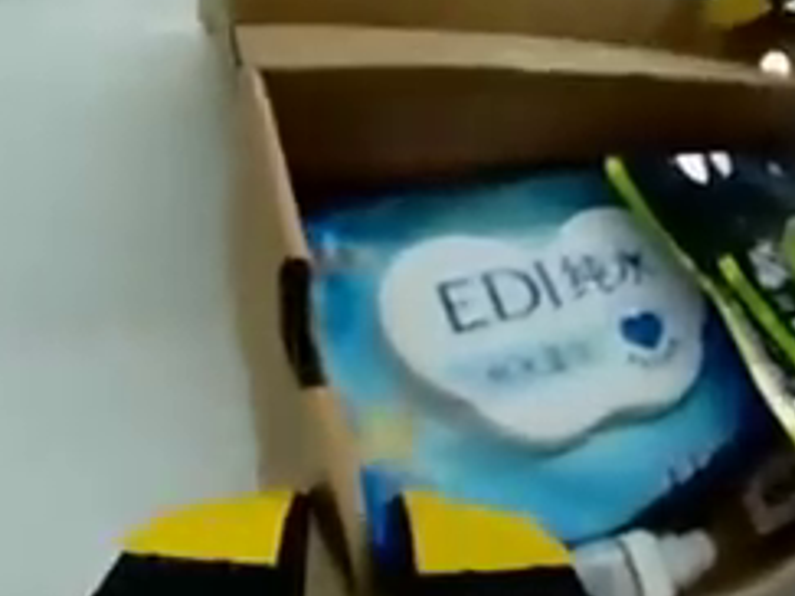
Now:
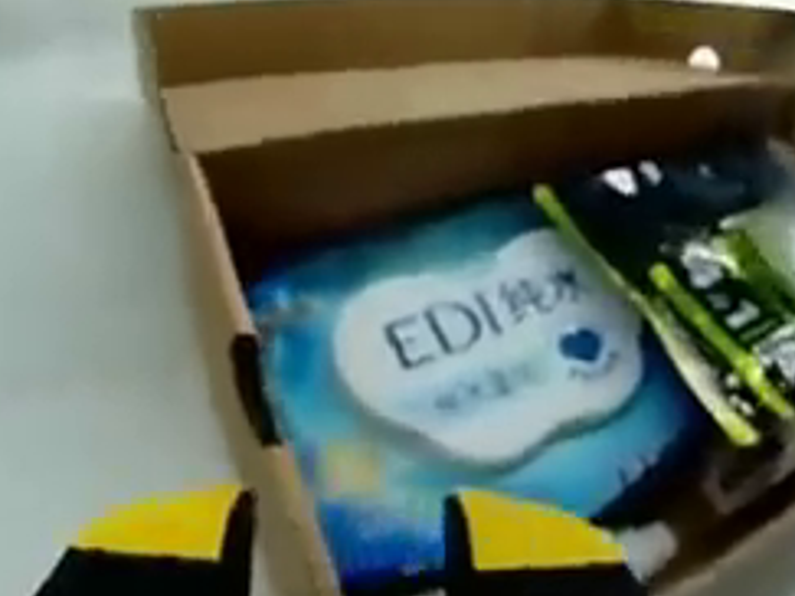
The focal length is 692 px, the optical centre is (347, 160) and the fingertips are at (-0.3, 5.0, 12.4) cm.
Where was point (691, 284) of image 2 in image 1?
[758, 281]
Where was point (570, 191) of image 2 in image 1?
[642, 170]
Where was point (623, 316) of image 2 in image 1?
[688, 303]
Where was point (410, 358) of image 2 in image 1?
[462, 322]
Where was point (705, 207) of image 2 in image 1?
[774, 205]
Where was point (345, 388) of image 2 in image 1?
[389, 347]
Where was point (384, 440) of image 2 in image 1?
[424, 407]
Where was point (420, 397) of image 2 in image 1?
[471, 365]
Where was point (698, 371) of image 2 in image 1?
[765, 370]
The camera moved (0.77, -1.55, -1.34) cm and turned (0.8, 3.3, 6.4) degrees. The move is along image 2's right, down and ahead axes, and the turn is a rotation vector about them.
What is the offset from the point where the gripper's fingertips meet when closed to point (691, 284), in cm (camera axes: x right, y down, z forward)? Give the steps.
In image 1: (758, 281)
Lens distortion: too large to triangulate
Depth ≈ 21.5 cm
Right of the camera ≈ 11.9 cm
Down from the camera ≈ 4.3 cm
Offset = (right, down, depth) − fingertips = (11.9, 4.3, 21.5) − (-0.3, 5.0, 12.4) = (12.2, -0.7, 9.1) cm
Would closing now pinch that exact spot? no
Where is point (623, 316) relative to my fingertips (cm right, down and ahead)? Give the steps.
In image 1: (688, 303)
Lens distortion: noticeable, but triangulation still works here
Without the rotation = (688, 303) rotated by (-0.8, -3.3, -6.4) degrees = (654, 273)
Disparity in y = 273 − 316 = -43 px
Pixels from centre = 273 − 160 = 113 px
Depth = (focal length × move down − pixels from centre × move ahead) / disparity = (692 × (-1.55) − 113 × (-1.34)) / (-43) = (-1072.6 − (-151.42)) / (-43) = -921.18 / (-43) = 21.4 cm
Right of the camera ≈ 9.2 cm
Down from the camera ≈ 5.2 cm
Offset = (right, down, depth) − fingertips = (9.2, 5.2, 21.4) − (-0.3, 5.0, 12.4) = (9.5, 0.2, 9.0) cm
Would closing now pinch that exact spot? no
